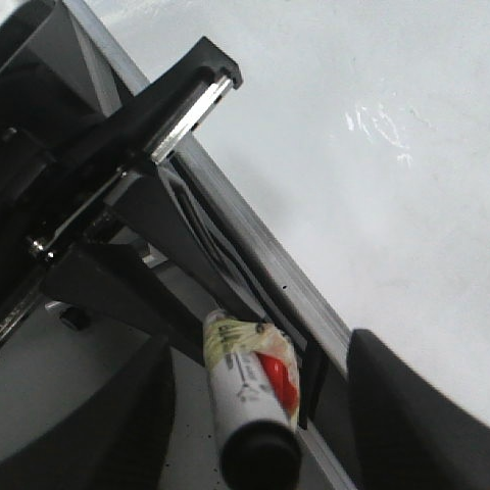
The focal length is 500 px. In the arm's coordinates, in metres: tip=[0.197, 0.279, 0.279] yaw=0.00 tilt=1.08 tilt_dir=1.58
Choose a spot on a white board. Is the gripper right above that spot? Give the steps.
White board: pixel (422, 174)
Going straight down, the gripper lands at: (265, 370)
Gap right in the image ~ 0.086 m
Gap up in the image ~ 0.144 m
Image right, in the arm's axes = (cos(yaw), sin(yaw)) = (cos(0.00), sin(0.00)) = (1.000, 0.000)
Image up, in the arm's axes = (-sin(yaw), cos(yaw)) = (0.000, 1.000)
Move = gap right * image right + gap up * image up = 0.086 * (1.000, 0.000) + 0.144 * (0.000, 1.000) = (0.086, 0.144) m
Goal = tip + move = (0.197, 0.279) + (0.086, 0.144) = (0.283, 0.423) m
Length of the move = sqrt(0.086**2 + 0.144**2) = 0.168 m
Lined up (within 0.02 m)? 0.168 >= 0.02, so no
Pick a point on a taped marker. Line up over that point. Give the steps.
Taped marker: pixel (244, 393)
Going straight down, the gripper lands at: (265, 370)
Gap right in the image ~ -0.004 m
Gap up in the image ~ -0.011 m
Image right, in the arm's axes = (cos(yaw), sin(yaw)) = (cos(0.00), sin(0.00)) = (1.000, 0.000)
Image up, in the arm's axes = (-sin(yaw), cos(yaw)) = (0.000, 1.000)
Move = gap right * image right + gap up * image up = -0.004 * (1.000, 0.000) + (-0.011) * (0.000, 1.000) = (-0.004, -0.011) m
Goal = tip + move = (0.197, 0.279) + (-0.004, -0.011) = (0.193, 0.268) m
Length of the move = sqrt((-0.004)**2 + (-0.011)**2) = 0.012 m
Lined up already (within 0.02 m)? 0.012 < 0.02, so yes
